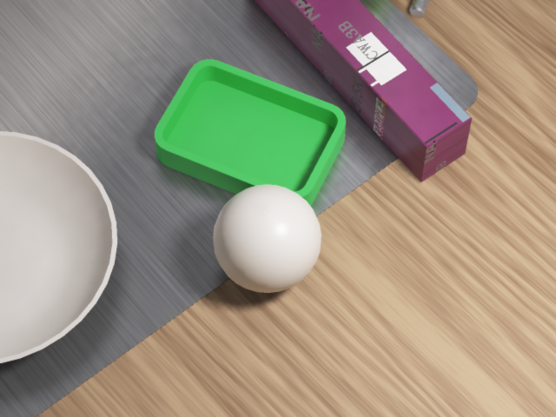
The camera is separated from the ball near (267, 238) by 95 cm.
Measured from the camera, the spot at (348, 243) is 102 cm away.
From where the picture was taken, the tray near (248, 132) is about 106 cm away.
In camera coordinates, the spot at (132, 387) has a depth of 97 cm.
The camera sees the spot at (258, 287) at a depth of 97 cm.
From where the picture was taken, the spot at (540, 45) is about 110 cm away.
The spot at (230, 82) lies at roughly 107 cm from the camera.
